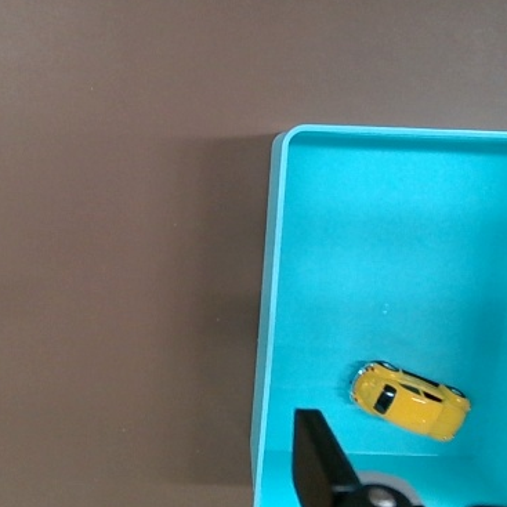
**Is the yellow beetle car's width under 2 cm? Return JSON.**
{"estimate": false}

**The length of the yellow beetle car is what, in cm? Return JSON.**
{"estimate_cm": 9.8}

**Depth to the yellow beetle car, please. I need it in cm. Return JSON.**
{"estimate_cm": 45.5}

